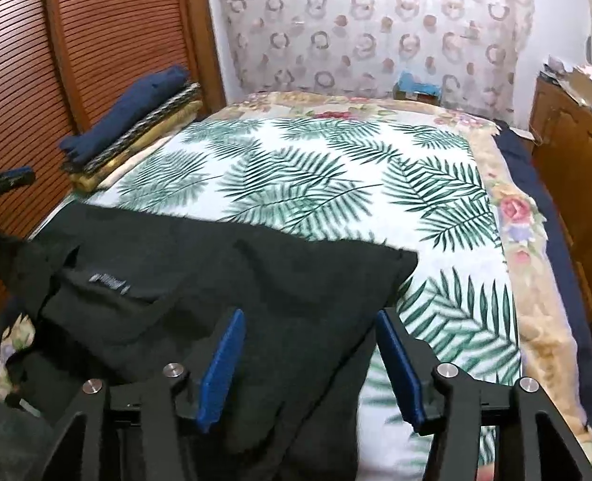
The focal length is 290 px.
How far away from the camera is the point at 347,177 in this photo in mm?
366

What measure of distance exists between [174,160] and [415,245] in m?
0.413

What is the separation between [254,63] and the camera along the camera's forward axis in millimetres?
2108

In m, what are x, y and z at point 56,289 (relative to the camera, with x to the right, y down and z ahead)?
(-0.265, 0.053, 0.246)

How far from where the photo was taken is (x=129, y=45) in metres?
0.884

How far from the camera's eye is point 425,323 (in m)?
0.199

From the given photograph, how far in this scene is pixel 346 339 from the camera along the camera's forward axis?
188 millimetres

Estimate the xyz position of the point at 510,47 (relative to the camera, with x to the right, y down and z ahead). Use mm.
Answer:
(1395, -1286, 1266)

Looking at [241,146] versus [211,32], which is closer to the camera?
[241,146]

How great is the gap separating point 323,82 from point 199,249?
7.104 feet

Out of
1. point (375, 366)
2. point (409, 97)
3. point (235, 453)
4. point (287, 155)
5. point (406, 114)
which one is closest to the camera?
point (235, 453)

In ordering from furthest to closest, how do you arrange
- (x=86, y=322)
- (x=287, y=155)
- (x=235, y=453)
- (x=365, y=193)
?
1. (x=287, y=155)
2. (x=365, y=193)
3. (x=86, y=322)
4. (x=235, y=453)

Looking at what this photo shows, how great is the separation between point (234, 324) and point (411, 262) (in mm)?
155

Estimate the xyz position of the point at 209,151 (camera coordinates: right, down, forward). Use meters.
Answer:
(-0.149, -0.151, 0.477)

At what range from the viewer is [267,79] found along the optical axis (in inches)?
85.86

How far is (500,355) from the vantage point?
165mm

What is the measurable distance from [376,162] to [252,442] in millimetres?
360

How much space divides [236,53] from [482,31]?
6.188 feet

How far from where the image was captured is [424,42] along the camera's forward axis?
1.554 m

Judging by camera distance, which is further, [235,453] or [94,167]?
[94,167]

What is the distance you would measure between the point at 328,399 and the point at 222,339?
0.104 metres

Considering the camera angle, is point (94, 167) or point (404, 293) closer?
point (404, 293)

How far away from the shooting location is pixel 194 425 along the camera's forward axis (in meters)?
0.061
